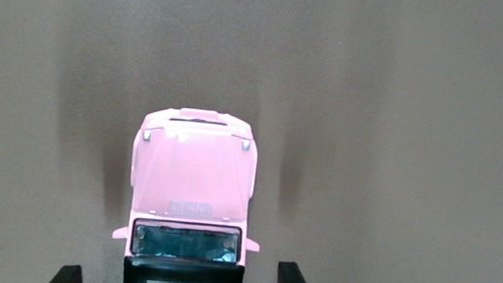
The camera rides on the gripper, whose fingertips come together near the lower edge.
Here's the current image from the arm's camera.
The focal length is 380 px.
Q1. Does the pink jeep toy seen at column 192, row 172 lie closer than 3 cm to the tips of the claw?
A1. no

